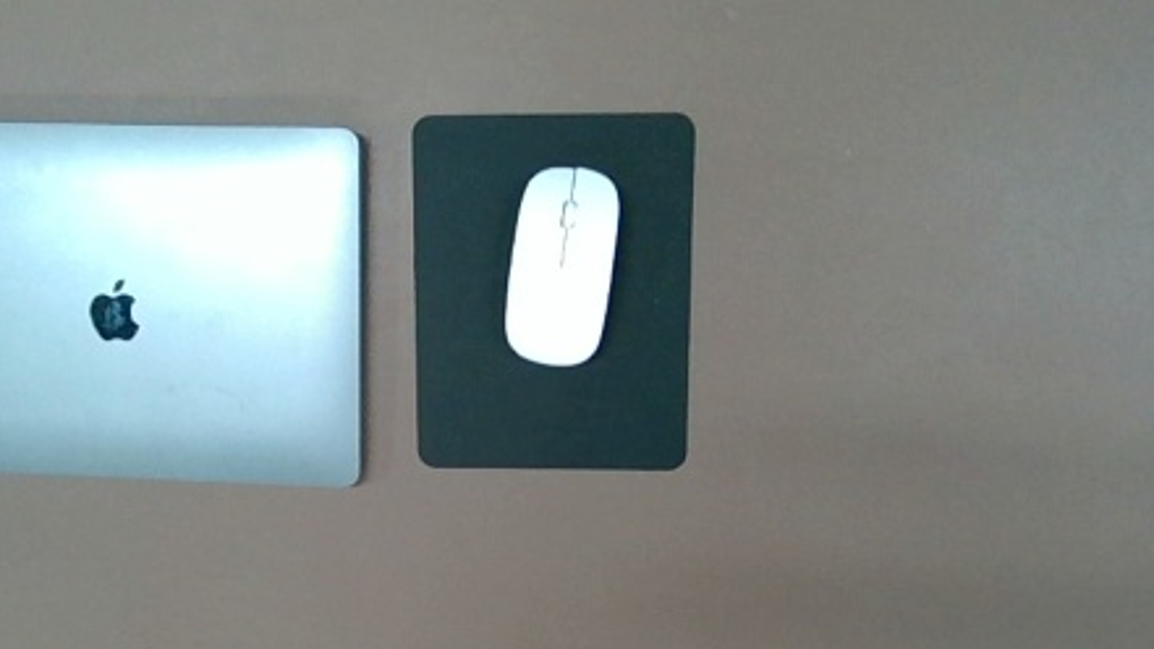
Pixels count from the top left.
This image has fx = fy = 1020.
So between the mouse @ column 561, row 276 and the silver laptop @ column 119, row 302, which one is the smaller item in reality?
=> mouse
Moving the mouse @ column 561, row 276 horizontally to reach the silver laptop @ column 119, row 302: right or left?
=> left
